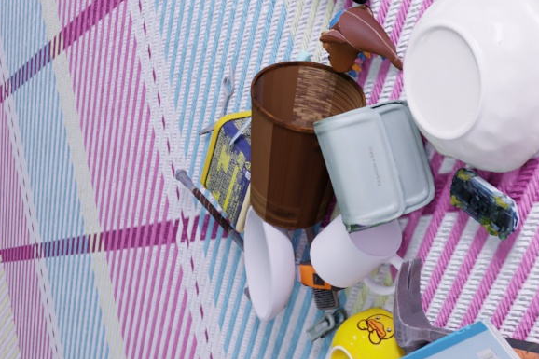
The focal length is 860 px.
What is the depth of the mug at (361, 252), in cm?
98.5
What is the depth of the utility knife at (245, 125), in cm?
109.6
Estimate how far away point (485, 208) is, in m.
0.82
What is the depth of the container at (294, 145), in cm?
101.9
